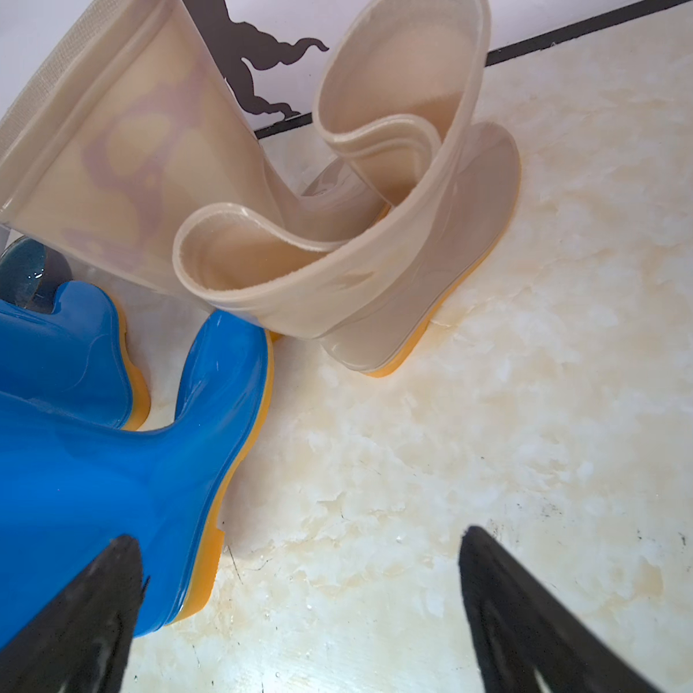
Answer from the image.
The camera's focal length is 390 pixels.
the beige rain boot at pixel <373, 114> position wrt fingertips:
Right by 2.4 centimetres; up by 9.1 centimetres; forward by 8.9 centimetres.
